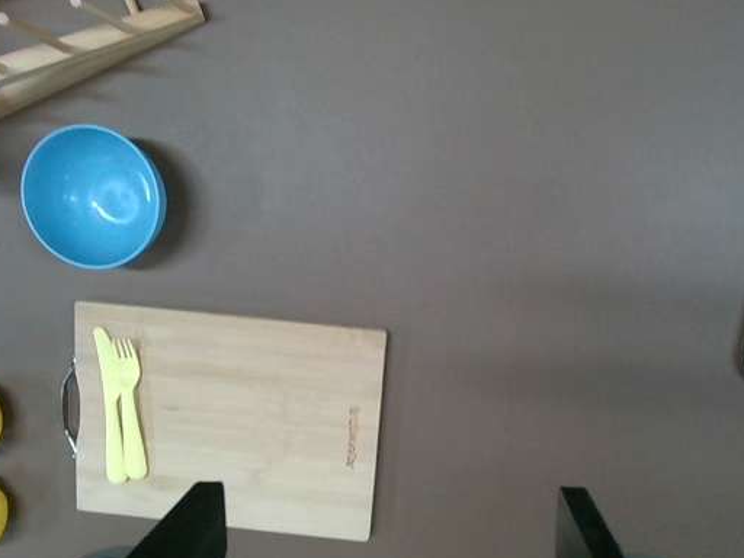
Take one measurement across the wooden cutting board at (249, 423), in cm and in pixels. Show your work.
Physical span ≈ 32.6 cm
Edge pixels: (80, 407), (378, 436)
Apparent span = √((378 − 80)² + (436 − 407)²) = 299 px
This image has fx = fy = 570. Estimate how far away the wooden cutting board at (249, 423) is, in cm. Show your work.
Distance = focal length × physical span / apparent span = 570 × 32.6 / 299 = 62.1 cm
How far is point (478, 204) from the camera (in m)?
0.577
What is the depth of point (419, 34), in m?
0.553
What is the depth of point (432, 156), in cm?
57.1
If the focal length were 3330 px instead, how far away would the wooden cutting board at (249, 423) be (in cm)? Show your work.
Distance = focal length × physical span / apparent span = 3330 × 32.6 / 299 = 363.1 cm
